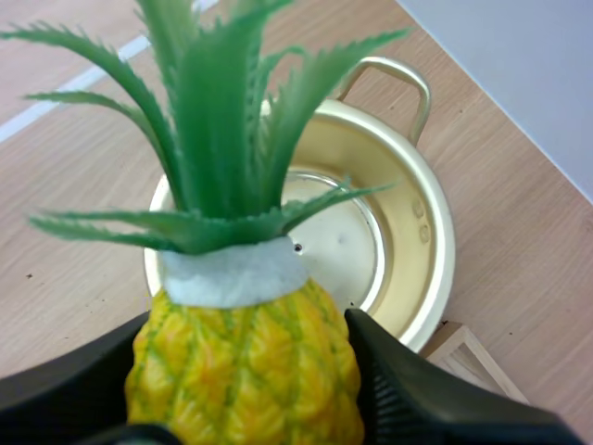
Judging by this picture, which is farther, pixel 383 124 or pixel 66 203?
pixel 66 203

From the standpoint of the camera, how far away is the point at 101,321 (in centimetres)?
24.6

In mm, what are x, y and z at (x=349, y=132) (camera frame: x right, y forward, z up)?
(28, 204, 53)

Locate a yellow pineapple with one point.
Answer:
[246,366]

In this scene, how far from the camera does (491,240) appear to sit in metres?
0.266

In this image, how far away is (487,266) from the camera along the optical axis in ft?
0.859

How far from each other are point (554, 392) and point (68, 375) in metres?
0.295

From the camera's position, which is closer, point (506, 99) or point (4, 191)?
point (4, 191)

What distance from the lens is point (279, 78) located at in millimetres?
285

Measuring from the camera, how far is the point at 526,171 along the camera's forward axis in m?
0.277

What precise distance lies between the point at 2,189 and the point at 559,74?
1.453ft

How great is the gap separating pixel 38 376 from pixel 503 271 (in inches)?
10.90

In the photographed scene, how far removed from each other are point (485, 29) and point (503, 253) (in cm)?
18.7

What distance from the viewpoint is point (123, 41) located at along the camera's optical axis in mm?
290

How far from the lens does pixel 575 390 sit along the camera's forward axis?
0.246m

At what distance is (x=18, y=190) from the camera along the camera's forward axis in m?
0.263

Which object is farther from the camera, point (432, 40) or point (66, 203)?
point (432, 40)

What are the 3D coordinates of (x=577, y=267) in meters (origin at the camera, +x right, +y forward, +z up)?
(0.205, 0.263, -0.031)
